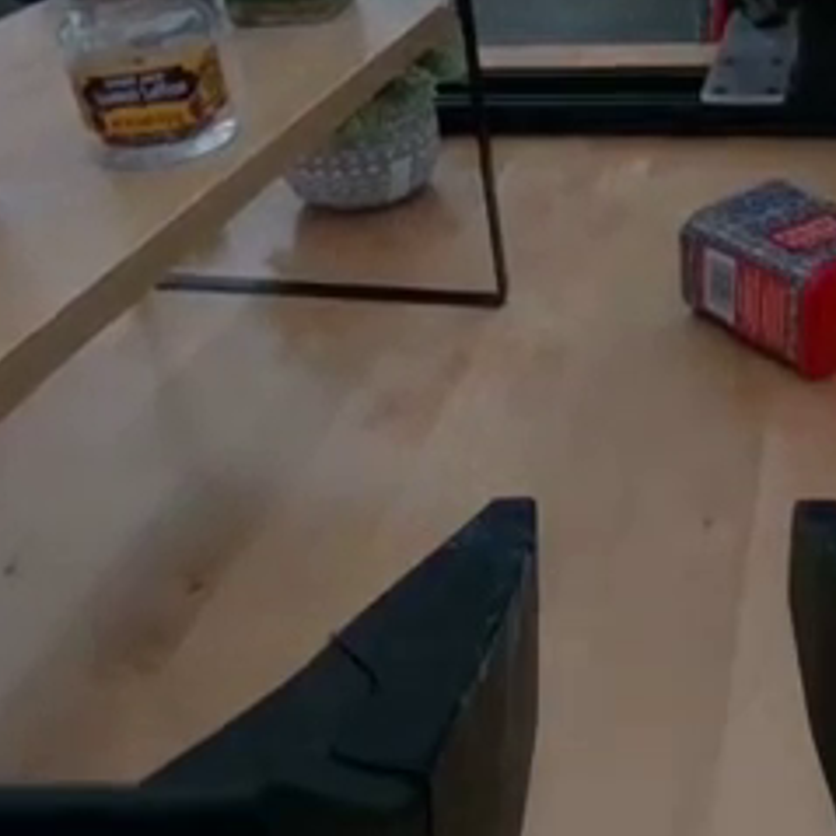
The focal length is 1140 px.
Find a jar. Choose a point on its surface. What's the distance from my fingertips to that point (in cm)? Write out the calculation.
Where the fingertips would meet: at (672, 553), depth: about 11.0 cm
Jar: at (134, 19), depth: about 30.0 cm
Forward = object depth - fingertip depth = 30.0 - 11.0 = 19.0 cm
Right of the fingertips: about -12.5 cm
Down from the fingertips: about -10.9 cm
Distance = sqrt(forward^2 + right^2 + down^2) = sqrt(19.0^2 + (-12.5)^2 + (-10.9)^2) = 25.2 cm
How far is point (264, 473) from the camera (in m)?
0.436
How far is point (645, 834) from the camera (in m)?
0.291
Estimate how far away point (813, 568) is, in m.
0.098
